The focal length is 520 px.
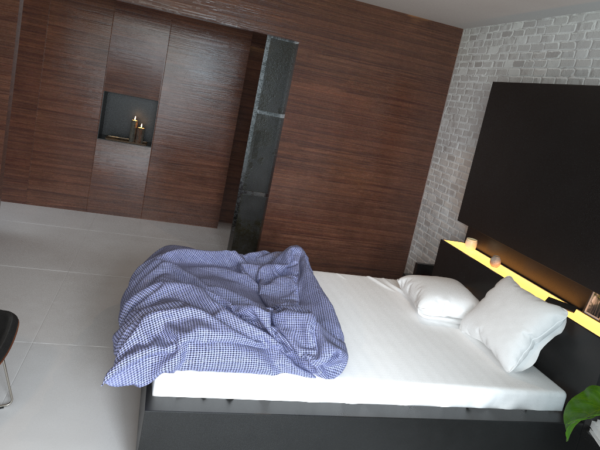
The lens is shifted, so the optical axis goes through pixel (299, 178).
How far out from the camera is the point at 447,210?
15.1 feet

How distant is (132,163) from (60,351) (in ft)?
9.53

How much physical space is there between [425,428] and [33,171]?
459 centimetres

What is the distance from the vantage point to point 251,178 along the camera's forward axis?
4.71 m

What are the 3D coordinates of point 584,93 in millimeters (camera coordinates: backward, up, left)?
(-3071, 507, -1688)

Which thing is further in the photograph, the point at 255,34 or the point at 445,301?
the point at 255,34

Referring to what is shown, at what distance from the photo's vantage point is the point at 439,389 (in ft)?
8.11

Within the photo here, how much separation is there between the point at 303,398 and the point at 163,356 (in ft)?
2.12

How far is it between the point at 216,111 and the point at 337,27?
1761mm

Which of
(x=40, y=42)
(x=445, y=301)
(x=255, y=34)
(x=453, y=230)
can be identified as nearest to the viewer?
(x=445, y=301)

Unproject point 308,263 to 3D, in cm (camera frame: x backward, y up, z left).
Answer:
(-363, -60, -6)

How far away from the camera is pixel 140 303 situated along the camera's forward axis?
2.45 metres

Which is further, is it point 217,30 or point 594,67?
point 217,30

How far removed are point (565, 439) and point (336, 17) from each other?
11.4 ft

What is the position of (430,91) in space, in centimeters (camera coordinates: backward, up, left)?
(-486, 82, -122)

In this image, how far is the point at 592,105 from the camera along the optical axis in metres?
3.00

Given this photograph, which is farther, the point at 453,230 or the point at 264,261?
the point at 453,230

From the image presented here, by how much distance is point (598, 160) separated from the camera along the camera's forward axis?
2.90 meters

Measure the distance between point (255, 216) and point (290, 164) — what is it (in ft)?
1.92

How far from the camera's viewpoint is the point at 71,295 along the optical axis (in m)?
3.58

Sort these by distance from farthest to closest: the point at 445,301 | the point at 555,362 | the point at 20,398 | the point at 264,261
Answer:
the point at 264,261 → the point at 445,301 → the point at 555,362 → the point at 20,398

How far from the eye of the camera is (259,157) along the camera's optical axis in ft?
15.4

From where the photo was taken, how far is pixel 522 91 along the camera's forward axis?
3.61 m
